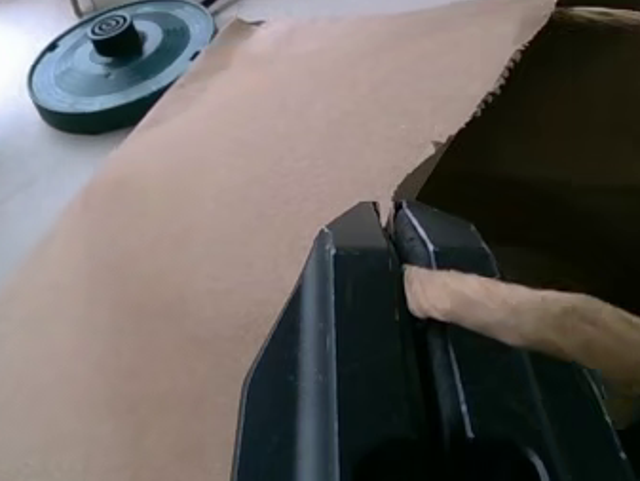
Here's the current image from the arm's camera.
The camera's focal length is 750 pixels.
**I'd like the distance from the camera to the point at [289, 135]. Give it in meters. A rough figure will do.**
Close to 0.16 m.

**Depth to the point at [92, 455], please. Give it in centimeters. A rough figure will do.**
13 cm from the camera.

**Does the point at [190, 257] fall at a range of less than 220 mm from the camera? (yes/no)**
Yes

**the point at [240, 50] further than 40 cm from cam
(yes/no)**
No

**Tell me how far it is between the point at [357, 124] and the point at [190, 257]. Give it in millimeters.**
The distance is about 42 mm.

